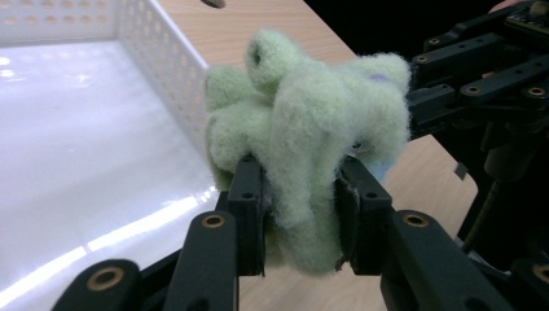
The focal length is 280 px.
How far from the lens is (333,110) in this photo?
74 millimetres

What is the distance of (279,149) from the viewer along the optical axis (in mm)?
82

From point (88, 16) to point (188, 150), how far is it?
166 mm

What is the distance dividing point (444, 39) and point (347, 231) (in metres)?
0.14

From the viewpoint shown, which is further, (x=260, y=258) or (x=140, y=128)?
(x=140, y=128)

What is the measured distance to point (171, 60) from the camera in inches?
10.11

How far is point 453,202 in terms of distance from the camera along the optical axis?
1.443 feet

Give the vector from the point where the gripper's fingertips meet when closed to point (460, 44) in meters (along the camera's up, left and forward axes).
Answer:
(0.068, -0.093, 0.042)

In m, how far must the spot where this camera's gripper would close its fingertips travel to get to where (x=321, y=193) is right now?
0.03

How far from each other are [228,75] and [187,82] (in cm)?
16.4

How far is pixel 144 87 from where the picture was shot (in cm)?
29.5

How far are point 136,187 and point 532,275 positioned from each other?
244mm

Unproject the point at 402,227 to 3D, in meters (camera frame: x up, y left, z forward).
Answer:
(-0.017, -0.030, 0.064)

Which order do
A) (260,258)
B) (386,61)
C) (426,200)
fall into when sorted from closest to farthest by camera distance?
(260,258) → (386,61) → (426,200)

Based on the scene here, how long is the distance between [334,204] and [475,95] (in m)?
0.09

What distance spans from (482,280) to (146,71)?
0.32 metres

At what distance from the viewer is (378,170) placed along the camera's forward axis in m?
0.10

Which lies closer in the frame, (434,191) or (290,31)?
(434,191)

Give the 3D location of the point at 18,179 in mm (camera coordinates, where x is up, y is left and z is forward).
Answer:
(-18, 182, 199)

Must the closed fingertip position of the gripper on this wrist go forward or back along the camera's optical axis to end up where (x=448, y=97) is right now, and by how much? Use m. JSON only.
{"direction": "forward", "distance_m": 0.018}

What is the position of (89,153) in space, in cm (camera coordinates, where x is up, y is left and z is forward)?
(0.1, 15.3, 23.2)

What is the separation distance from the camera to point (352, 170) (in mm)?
86

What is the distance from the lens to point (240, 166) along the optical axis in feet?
0.29

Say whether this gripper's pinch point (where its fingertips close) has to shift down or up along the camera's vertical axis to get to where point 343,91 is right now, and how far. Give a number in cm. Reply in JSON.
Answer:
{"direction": "up", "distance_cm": 2.4}

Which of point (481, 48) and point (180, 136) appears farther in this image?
point (180, 136)

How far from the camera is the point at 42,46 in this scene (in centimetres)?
26.7

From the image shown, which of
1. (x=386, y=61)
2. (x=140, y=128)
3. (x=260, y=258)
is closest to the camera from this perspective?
(x=260, y=258)
